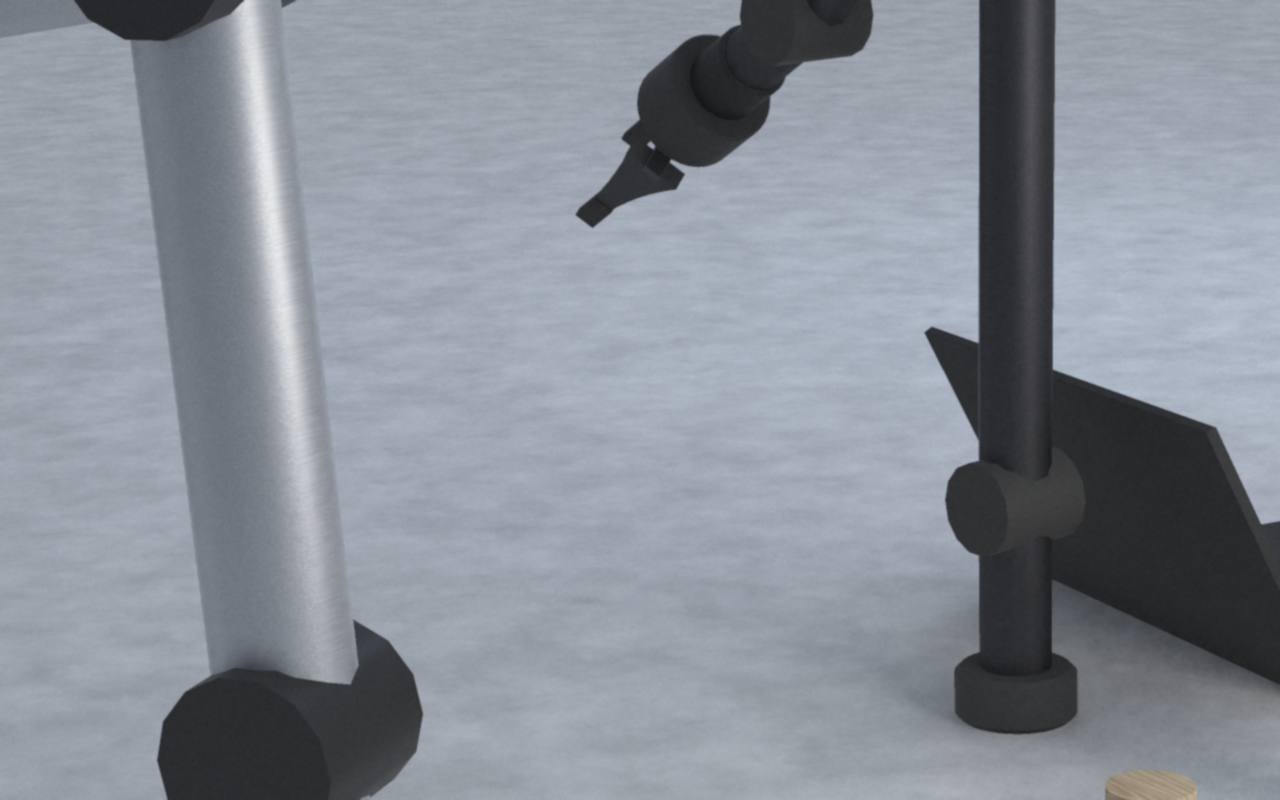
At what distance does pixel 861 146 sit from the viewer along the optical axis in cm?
440.7

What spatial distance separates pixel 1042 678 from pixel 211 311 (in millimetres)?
684

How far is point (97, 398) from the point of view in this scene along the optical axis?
3062 millimetres

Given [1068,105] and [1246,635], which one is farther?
[1068,105]

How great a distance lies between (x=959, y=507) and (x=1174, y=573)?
0.209 meters

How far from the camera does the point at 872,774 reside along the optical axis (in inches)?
78.32

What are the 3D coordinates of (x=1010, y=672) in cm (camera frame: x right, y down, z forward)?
(24.1, 17.7, 205.7)

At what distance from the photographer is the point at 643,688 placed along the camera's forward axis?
216.6 centimetres

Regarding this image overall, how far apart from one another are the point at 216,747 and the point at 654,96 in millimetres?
737

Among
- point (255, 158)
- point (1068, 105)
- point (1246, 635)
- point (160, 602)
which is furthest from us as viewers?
point (1068, 105)

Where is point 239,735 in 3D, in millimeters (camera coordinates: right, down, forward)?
(-209, 175, 1652)

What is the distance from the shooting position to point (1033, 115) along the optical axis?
1.970 meters

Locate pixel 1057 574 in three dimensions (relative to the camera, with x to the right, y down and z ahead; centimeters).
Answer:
(31.2, 13.1, 237.1)

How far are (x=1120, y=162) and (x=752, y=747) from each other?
7.547ft

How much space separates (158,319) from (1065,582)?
1363 millimetres

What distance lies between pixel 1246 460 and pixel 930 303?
2.351ft

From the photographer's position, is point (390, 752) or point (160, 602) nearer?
point (390, 752)

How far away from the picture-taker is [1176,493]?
208.8 centimetres

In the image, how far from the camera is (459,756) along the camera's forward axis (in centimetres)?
204.6

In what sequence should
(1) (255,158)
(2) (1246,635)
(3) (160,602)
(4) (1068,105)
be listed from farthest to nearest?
1. (4) (1068,105)
2. (3) (160,602)
3. (2) (1246,635)
4. (1) (255,158)

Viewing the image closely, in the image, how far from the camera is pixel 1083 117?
4601 mm

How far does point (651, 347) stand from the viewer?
3204 millimetres
